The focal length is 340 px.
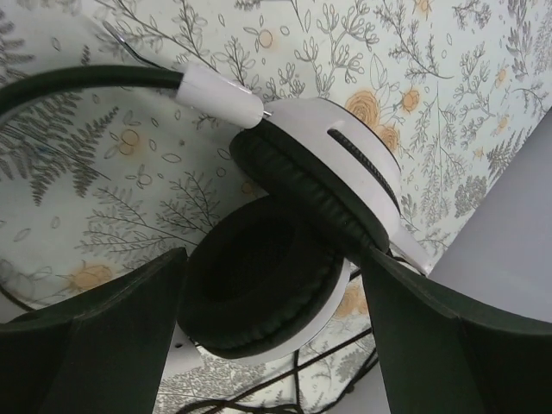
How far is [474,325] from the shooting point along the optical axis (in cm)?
6.4

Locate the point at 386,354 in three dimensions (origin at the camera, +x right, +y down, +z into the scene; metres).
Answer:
(0.037, 0.048, 0.113)

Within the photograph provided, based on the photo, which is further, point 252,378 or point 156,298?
point 252,378

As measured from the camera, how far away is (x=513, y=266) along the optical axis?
0.404 m

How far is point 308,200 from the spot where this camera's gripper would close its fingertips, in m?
0.028

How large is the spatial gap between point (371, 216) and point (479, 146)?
0.288 m

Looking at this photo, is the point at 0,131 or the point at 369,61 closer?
the point at 0,131

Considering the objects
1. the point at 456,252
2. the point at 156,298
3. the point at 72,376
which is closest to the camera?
the point at 72,376

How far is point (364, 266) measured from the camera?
142mm

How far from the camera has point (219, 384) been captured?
0.940 ft

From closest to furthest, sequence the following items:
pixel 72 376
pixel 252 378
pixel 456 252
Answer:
pixel 72 376
pixel 252 378
pixel 456 252

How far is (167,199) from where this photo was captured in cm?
19.9

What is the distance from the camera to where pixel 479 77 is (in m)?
0.315

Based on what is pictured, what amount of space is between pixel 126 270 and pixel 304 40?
0.176 m

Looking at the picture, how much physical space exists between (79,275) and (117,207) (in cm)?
4.5

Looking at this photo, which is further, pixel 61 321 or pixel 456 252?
pixel 456 252

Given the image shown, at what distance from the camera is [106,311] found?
7.9 centimetres

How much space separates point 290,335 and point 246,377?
183 mm

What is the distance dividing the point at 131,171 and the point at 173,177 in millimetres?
23

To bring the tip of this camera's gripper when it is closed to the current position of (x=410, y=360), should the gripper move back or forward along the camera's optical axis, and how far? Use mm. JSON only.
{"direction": "back", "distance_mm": 57}

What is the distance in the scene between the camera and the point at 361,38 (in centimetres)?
22.8

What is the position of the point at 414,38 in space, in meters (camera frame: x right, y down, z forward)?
(0.104, -0.130, 0.253)

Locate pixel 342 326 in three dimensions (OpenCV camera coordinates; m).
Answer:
(0.070, 0.121, 0.355)

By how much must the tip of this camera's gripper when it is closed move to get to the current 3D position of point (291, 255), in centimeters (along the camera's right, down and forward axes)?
(0.9, 0.2, 1.0)

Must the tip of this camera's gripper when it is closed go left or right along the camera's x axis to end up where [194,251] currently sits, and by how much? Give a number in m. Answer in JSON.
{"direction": "left", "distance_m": 0.049}

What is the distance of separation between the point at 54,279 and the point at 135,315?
0.119 meters

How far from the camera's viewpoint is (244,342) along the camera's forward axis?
0.150m
